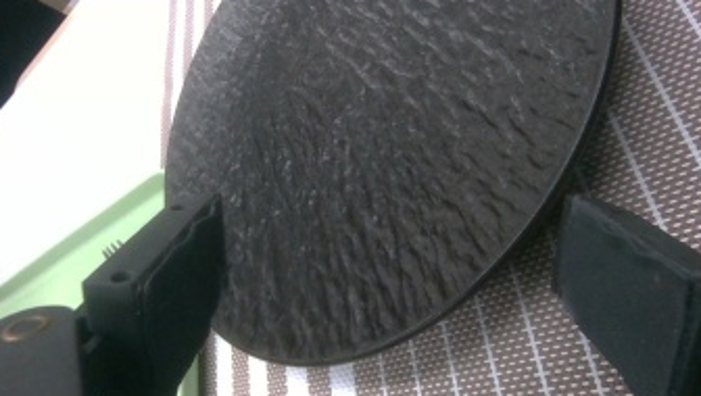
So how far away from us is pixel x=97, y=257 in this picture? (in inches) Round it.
12

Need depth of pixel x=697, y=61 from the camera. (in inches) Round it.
5

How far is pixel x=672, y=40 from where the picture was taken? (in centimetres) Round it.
12

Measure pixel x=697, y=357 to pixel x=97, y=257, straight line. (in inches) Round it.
13

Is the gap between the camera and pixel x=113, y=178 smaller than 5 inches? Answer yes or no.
no

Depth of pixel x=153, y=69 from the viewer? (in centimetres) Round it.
33

